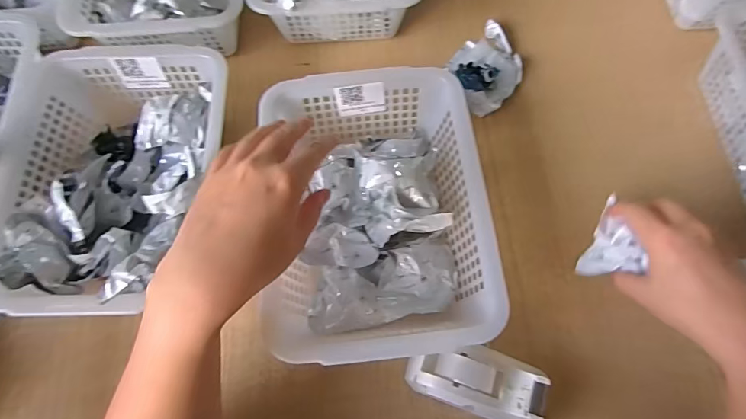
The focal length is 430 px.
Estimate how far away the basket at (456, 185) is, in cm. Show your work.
Endpoints: (383, 67), (383, 360)
Real span ≈ 27.7 cm
Span in the image = 360 − 67 = 293 px
Distance from the camera = focal length × real span ÷ span in the image = 430 × 27.7 ÷ 293 = 40.7 cm
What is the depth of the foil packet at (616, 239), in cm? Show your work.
Endpoints: (612, 193), (612, 273)
Real span ≈ 7.5 cm
Span in the image = 273 − 193 = 80 px
Distance from the camera = focal length × real span ÷ span in the image = 430 × 7.5 ÷ 80 = 40.3 cm
